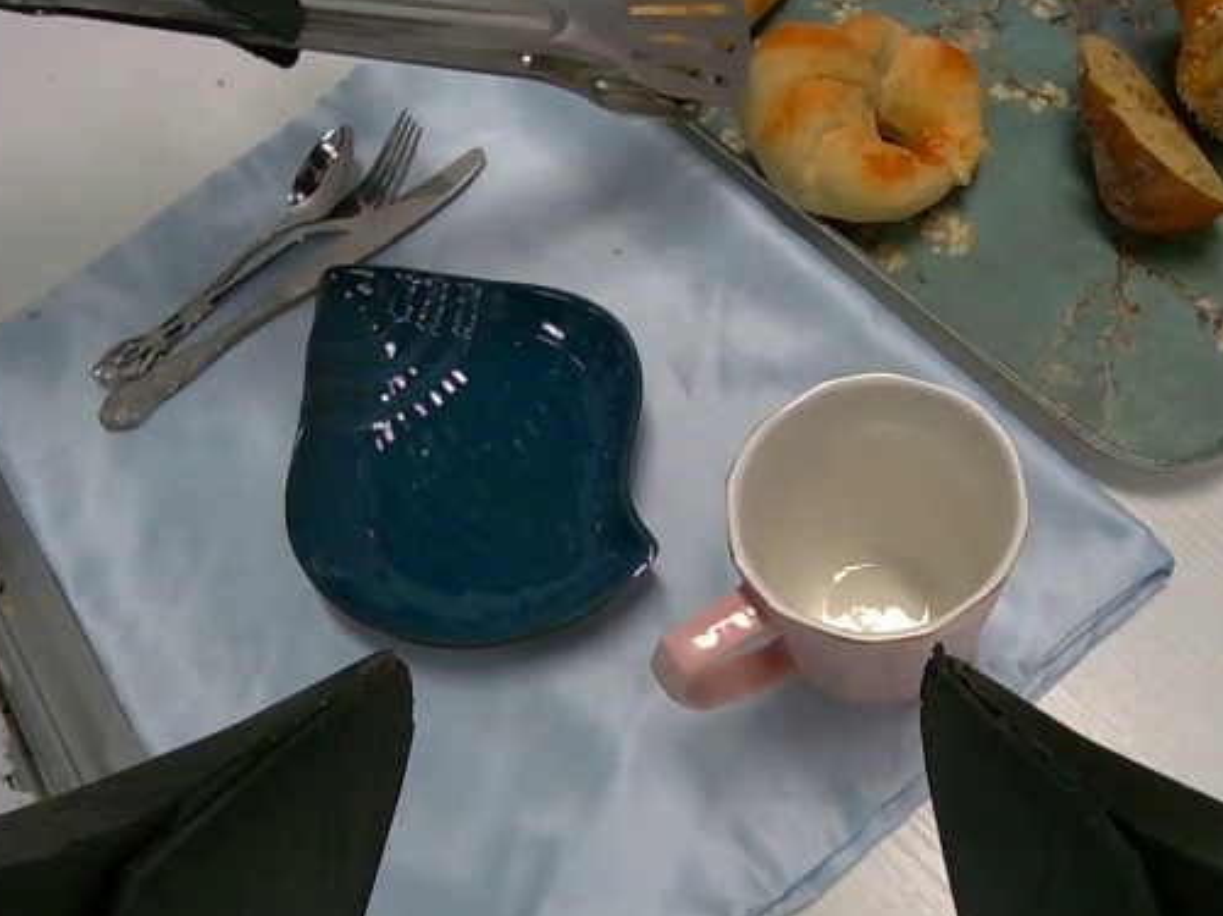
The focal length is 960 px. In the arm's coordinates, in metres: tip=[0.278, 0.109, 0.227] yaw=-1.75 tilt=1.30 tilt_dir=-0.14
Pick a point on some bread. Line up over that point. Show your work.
Bread: pixel (860, 116)
Going straight down, the gripper lands at: (768, 852)
Error right in the image ~ 0.047 m
Error up in the image ~ 0.291 m
Image right, in the arm's axes = (cos(yaw), sin(yaw)) = (cos(-1.75), sin(-1.75)) = (-0.178, -0.984)
Image up, in the arm's axes = (-sin(yaw), cos(yaw)) = (0.984, -0.178)
Move = error right * image right + error up * image up = 0.047 * (-0.178, -0.984) + 0.291 * (0.984, -0.178) = (0.278, -0.098) m
New position = tip + move = (0.278, 0.109) + (0.278, -0.098) = (0.556, 0.011) m
Length of the move = sqrt(0.278**2 + (-0.098)**2) = 0.295 m
Lined up before moving (within 0.02 m)? 0.295 >= 0.02, so no
